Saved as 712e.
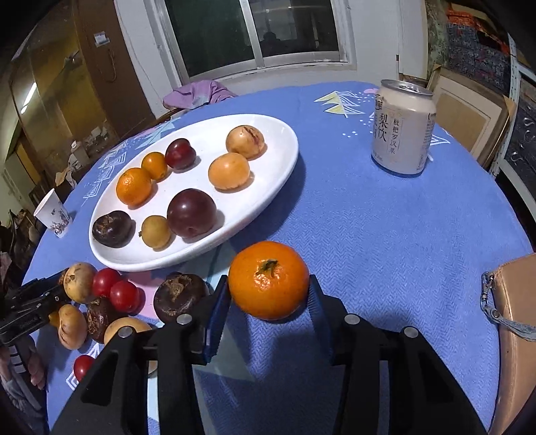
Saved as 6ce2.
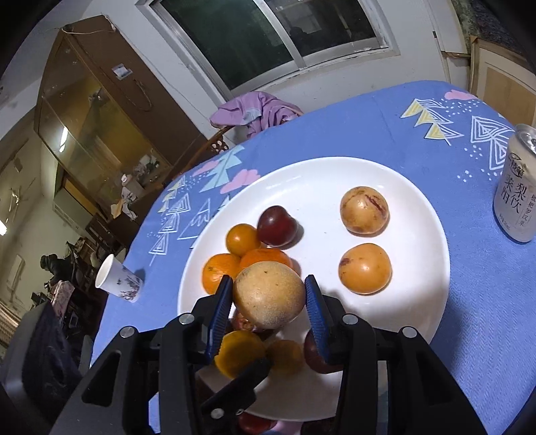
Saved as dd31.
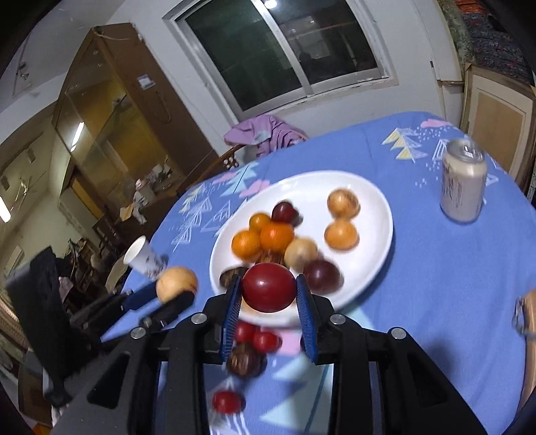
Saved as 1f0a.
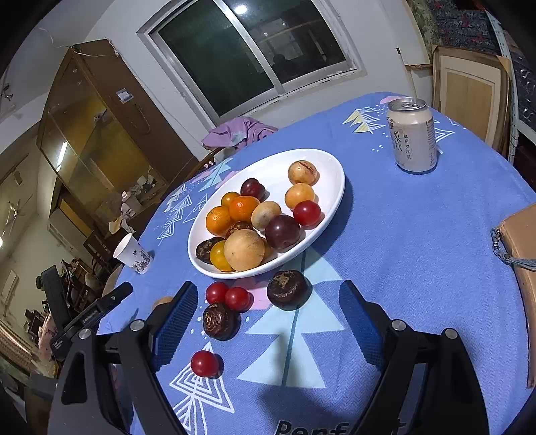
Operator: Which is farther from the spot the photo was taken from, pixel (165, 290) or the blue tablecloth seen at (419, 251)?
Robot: Pixel (165, 290)
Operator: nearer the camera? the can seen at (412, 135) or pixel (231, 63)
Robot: The can seen at (412, 135)
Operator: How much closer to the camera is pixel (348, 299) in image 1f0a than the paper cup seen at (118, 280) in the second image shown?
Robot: 0.181 m
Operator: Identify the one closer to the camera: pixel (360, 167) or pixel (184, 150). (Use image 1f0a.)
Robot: Pixel (360, 167)
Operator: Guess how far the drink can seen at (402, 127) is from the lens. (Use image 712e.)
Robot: Approximately 0.137 m
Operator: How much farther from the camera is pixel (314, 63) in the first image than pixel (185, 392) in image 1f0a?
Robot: 0.778 m
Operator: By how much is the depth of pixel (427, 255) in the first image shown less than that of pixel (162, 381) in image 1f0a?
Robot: 0.072 m
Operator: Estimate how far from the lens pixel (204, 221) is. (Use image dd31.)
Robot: Approximately 0.484 m
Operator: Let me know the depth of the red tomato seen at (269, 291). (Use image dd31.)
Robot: Approximately 0.113 m
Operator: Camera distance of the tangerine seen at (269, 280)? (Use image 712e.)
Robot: Approximately 0.097 m
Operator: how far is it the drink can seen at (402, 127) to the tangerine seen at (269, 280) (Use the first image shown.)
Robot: Approximately 0.167 m
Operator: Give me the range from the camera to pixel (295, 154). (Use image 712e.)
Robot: Approximately 0.163 m
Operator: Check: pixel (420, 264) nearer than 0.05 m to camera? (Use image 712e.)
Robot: No
